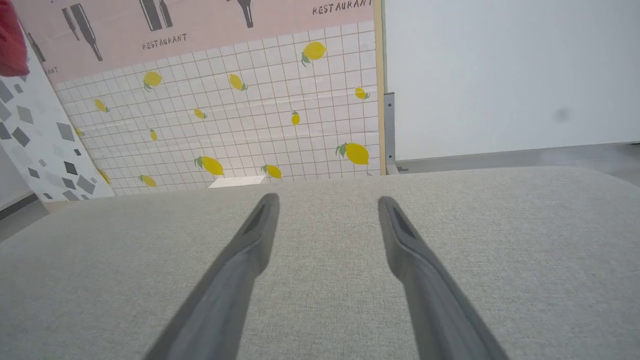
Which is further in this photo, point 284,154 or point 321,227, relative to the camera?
point 284,154

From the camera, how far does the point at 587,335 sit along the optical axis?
16.7cm

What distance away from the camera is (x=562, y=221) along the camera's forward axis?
0.267 metres

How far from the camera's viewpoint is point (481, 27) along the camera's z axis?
83.8 cm

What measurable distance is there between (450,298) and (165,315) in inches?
10.26

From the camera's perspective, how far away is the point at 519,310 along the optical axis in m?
0.190

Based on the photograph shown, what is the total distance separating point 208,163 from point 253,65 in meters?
0.446

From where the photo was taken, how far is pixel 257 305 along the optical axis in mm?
226

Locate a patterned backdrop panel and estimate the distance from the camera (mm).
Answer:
[222,113], 917 mm

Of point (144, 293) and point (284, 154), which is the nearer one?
point (144, 293)

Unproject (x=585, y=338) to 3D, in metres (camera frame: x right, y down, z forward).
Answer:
(0.186, 0.112, 0.166)

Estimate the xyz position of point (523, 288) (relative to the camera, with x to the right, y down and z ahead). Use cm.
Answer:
(17.0, 9.1, 20.5)

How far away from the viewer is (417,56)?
35.63 inches

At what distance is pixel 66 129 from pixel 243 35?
914 mm

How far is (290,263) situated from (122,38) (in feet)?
3.376

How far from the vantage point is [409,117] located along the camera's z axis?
1.015 meters

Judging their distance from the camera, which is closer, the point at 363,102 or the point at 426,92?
the point at 363,102

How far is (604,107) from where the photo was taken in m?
0.894
